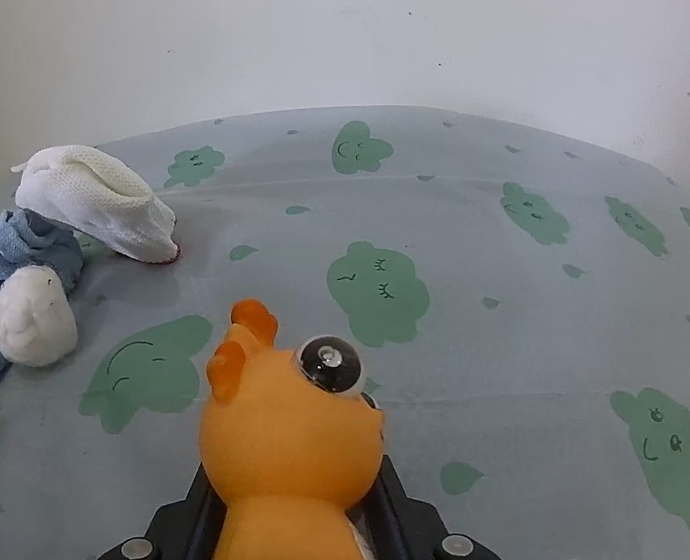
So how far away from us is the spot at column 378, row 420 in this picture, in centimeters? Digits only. 8.6
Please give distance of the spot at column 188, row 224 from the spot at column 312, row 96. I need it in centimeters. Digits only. 17.9
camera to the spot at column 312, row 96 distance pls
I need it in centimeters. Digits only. 33.7
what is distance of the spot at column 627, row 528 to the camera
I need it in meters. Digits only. 0.093
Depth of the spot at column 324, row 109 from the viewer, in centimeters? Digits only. 34.0
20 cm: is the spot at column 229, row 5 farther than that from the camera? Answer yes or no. Yes
